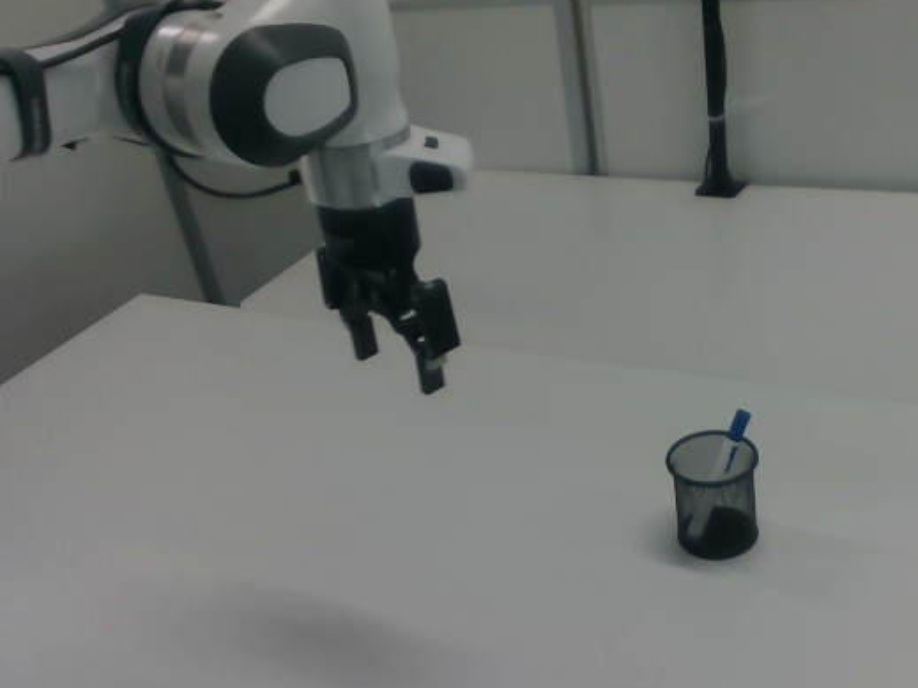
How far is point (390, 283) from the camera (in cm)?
84.9
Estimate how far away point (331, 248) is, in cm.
83.6
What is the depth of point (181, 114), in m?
0.69
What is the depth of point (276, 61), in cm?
67.5
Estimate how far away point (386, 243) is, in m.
0.82
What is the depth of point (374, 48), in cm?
74.7
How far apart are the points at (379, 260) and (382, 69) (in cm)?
14.4
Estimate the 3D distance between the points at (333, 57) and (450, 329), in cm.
23.1
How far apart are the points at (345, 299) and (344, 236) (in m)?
0.09
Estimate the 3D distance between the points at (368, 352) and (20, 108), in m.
0.36
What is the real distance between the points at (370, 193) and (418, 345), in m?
0.13
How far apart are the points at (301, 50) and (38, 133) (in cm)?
17.5
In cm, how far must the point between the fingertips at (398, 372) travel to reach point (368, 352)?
4.4
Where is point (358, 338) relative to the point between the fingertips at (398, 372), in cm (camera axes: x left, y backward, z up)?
3.7, -1.1, 3.0
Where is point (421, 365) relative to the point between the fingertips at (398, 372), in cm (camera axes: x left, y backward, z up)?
-2.7, 5.1, 0.4
